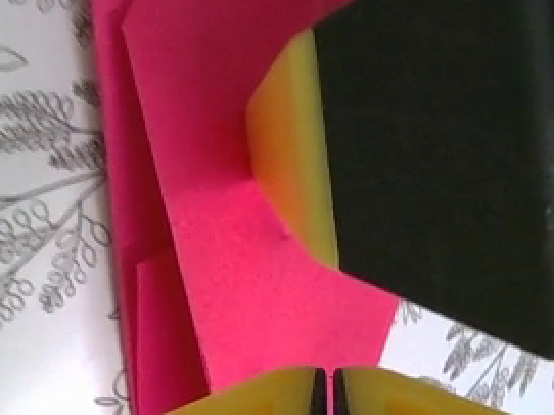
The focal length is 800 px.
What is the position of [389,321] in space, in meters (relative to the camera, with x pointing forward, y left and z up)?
(0.182, -0.025, -0.025)

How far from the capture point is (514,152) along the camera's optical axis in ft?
0.322

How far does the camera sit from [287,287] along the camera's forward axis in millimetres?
162

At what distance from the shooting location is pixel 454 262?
0.106 meters

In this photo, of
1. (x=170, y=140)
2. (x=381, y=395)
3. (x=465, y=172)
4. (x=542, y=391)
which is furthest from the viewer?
(x=542, y=391)

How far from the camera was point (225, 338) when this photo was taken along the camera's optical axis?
0.151 m

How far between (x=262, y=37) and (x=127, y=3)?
29 millimetres

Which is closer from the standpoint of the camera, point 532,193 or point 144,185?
point 532,193

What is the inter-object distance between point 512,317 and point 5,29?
0.087m

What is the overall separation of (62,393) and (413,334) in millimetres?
91

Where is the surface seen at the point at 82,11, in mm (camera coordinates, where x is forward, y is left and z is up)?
(135, 33, 34)

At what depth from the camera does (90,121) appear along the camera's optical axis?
135 mm

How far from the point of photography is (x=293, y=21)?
162 mm

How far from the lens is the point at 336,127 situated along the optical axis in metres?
0.113

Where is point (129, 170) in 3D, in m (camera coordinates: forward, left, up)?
(0.139, 0.025, 0.007)

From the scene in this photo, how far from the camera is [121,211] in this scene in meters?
0.138

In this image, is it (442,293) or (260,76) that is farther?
(260,76)

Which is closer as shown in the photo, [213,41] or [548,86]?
[548,86]

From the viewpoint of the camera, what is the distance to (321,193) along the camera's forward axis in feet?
0.383

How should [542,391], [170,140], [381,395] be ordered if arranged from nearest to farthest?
[381,395], [170,140], [542,391]

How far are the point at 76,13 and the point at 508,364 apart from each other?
0.150 meters

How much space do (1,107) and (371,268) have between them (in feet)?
0.204

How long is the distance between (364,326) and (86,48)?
0.085 metres
